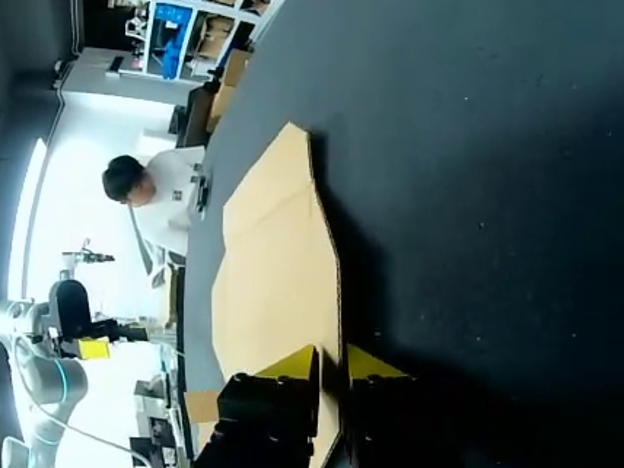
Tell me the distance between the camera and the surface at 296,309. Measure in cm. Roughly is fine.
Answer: 15 centimeters
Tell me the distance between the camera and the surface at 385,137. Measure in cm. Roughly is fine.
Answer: 11 centimeters
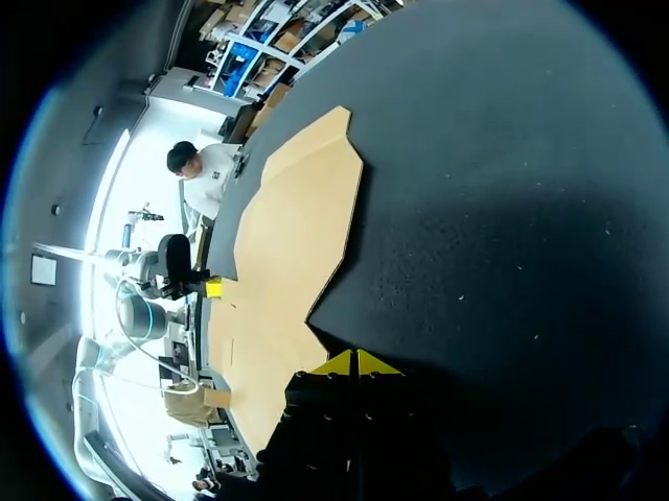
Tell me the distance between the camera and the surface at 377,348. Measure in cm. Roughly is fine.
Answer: 10 centimeters
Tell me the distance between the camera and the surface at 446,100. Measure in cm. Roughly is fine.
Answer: 9 centimeters
